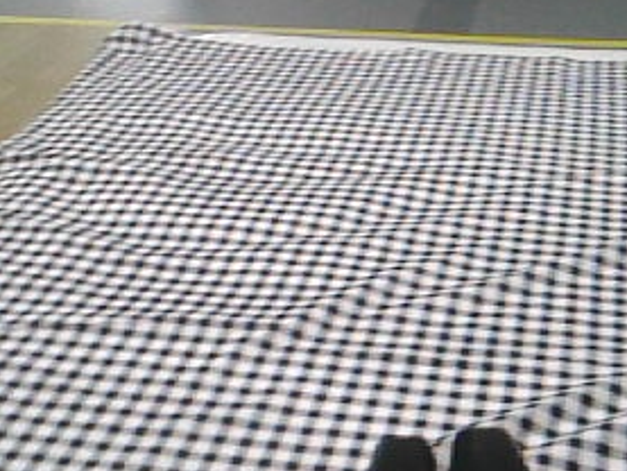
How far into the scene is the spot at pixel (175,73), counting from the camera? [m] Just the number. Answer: 1.54
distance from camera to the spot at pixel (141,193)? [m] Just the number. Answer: 1.22
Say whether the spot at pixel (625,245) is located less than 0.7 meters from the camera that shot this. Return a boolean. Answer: false
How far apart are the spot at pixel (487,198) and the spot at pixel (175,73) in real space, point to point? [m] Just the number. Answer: 0.56
